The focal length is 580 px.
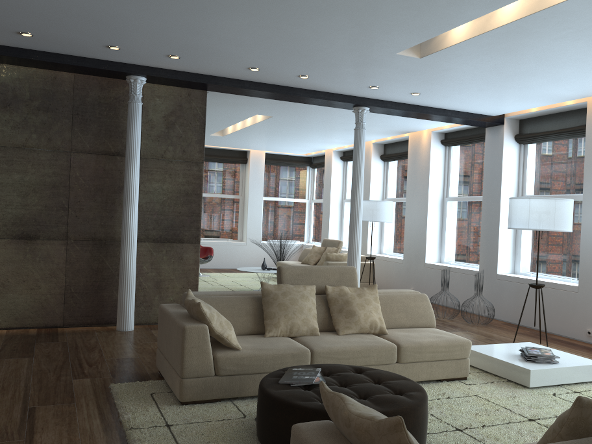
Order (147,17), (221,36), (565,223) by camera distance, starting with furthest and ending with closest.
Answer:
1. (565,223)
2. (221,36)
3. (147,17)

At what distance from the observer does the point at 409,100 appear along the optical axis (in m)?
7.60

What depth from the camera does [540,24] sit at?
453cm

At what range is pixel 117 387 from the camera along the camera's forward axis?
4.42 meters

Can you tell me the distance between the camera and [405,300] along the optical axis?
18.0 feet

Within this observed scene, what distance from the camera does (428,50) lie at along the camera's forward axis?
552 centimetres

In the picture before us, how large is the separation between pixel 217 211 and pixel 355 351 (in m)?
10.4

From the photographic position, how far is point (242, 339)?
4.61m

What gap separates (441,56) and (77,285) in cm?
469

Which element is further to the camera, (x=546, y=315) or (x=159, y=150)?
(x=546, y=315)

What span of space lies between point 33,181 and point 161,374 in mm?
2951

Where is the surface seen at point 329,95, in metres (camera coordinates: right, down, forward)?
(0.43, -1.62, 7.36)

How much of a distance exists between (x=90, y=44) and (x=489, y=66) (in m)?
3.99

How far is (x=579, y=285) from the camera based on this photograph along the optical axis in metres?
7.17

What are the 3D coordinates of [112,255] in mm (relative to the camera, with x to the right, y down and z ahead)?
(-2153, 392, 6789)

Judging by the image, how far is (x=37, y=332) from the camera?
6332mm

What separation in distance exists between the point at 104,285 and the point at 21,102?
2.23m

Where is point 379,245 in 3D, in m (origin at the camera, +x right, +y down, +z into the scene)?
(1.77, 0.49, 12.16)

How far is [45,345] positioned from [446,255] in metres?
6.81

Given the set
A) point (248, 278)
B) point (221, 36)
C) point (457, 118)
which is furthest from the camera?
point (248, 278)

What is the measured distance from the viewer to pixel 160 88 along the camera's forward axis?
22.8 ft

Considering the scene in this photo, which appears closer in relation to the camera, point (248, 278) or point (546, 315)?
point (546, 315)
